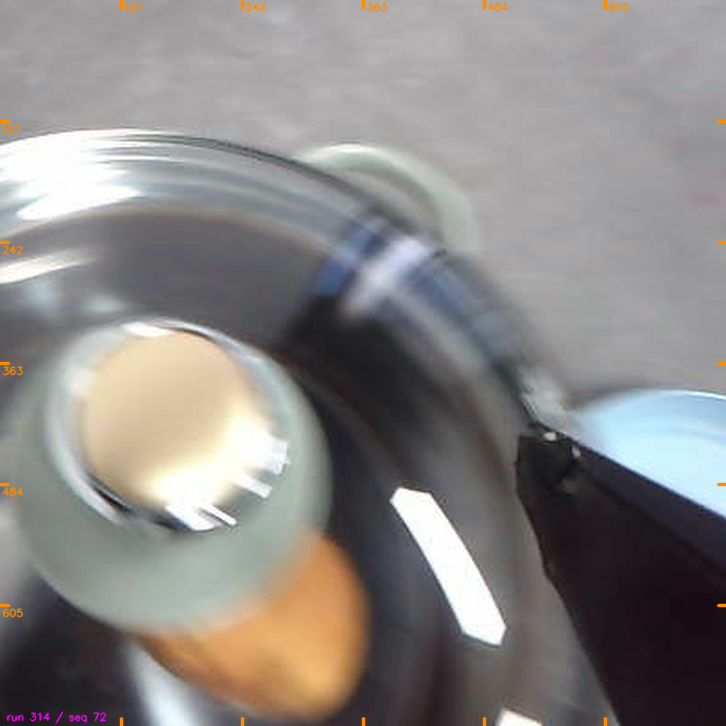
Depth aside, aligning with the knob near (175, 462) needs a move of 14 millimetres left and 23 millimetres down.
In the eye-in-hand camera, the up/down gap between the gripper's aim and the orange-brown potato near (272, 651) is 110 millimetres down.
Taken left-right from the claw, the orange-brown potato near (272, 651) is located 9 millimetres right.
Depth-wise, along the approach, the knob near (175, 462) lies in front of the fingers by 34 millimetres.
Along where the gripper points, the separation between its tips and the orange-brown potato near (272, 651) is 72 millimetres.
